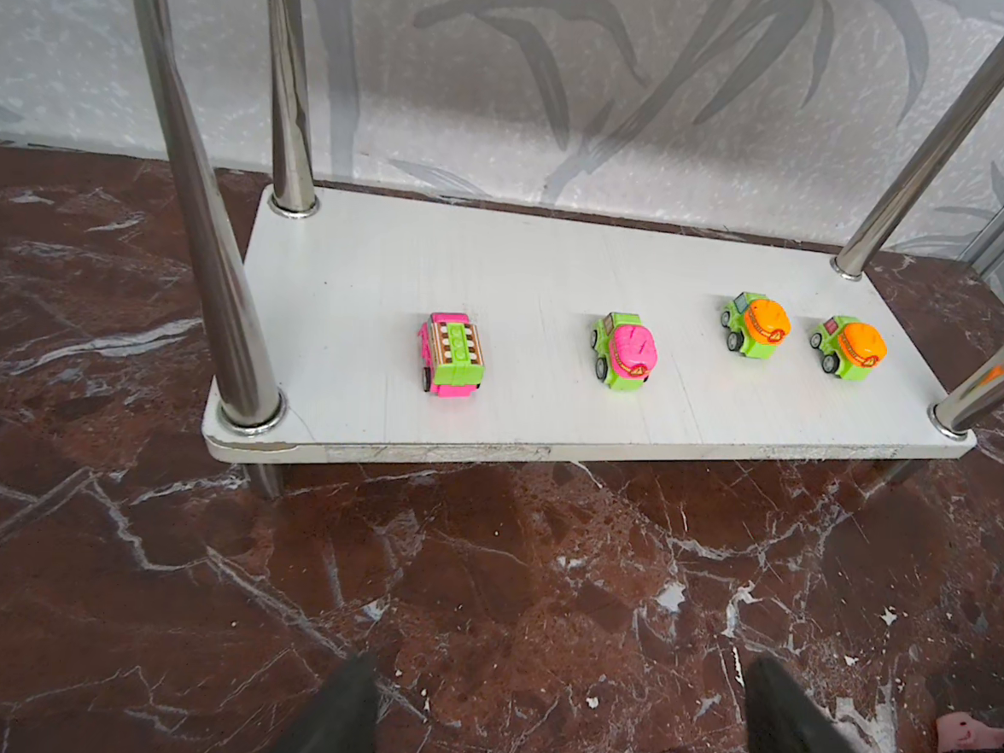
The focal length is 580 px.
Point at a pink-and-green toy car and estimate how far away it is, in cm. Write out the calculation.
Position in the image: (454, 365)
Edge pixels: (448, 312), (455, 397)
Apparent span = √((455 − 448)² + (397 − 312)²) = 85 px
True span ≈ 4.3 cm
Depth = focal length × true span ÷ apparent span = 580 × 4.3 ÷ 85 = 29.3 cm
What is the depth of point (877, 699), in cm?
34.8
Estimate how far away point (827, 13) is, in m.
0.531
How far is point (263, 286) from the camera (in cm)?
33.4
